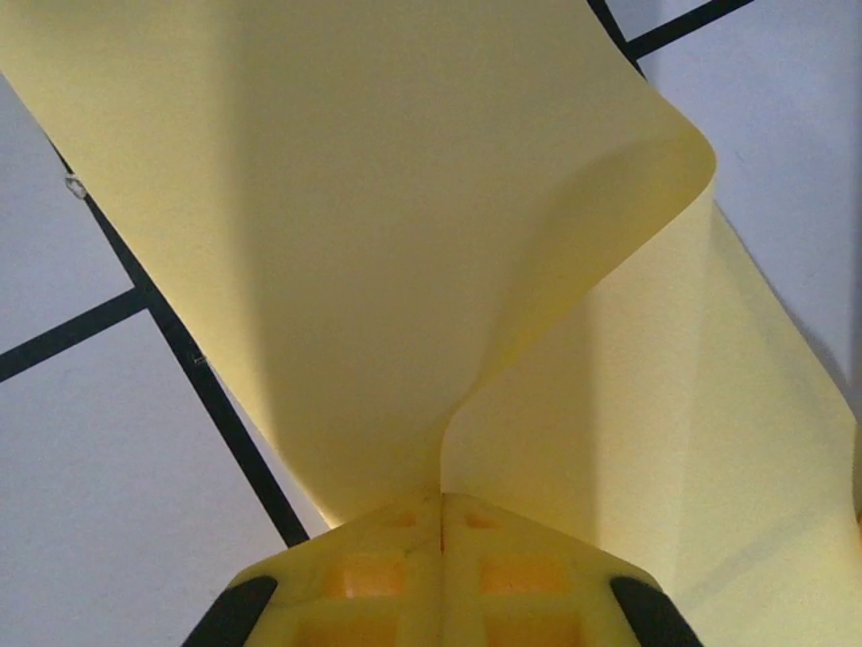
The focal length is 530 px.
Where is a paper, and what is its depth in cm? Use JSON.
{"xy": [426, 223], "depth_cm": 9.5}
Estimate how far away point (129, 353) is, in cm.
8.8
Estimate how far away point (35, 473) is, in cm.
8.5
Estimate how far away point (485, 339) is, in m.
0.096
